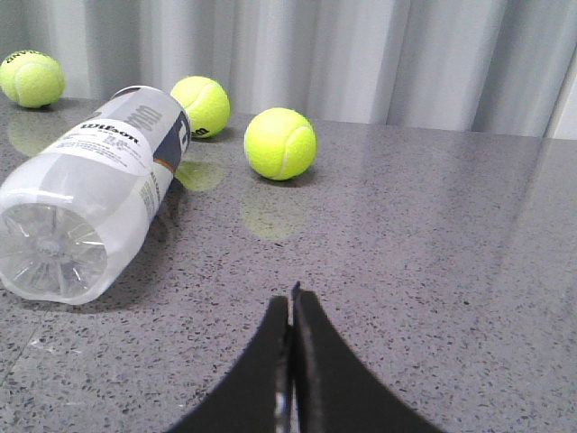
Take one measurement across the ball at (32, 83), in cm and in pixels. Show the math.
Actual span ~ 6.5 cm
Edge pixels: (32, 50), (32, 107)
Span in the image = 107 - 50 = 57 px
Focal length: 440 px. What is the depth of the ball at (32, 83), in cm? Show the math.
Distance = focal length * actual span / span in the image = 440 * 6.5 / 57 = 50.2 cm
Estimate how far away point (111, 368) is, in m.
0.200
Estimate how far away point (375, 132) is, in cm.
62.9
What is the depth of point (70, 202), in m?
0.208
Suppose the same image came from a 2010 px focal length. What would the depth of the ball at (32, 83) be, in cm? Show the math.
Distance = focal length * actual span / span in the image = 2010 * 6.5 / 57 = 229.2 cm
